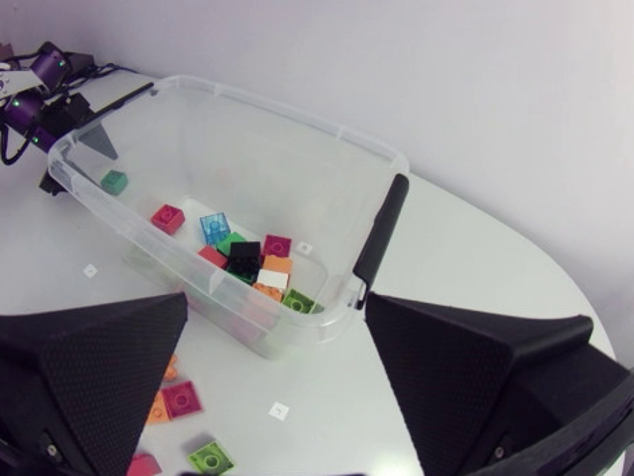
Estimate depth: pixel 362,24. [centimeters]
41 centimetres
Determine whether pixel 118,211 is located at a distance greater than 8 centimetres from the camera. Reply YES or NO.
YES
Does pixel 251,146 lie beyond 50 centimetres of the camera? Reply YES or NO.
NO
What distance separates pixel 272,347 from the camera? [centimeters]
27 centimetres
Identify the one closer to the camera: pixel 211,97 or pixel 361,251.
pixel 361,251
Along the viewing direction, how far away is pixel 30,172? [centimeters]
37 centimetres
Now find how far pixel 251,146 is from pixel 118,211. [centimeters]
18 centimetres
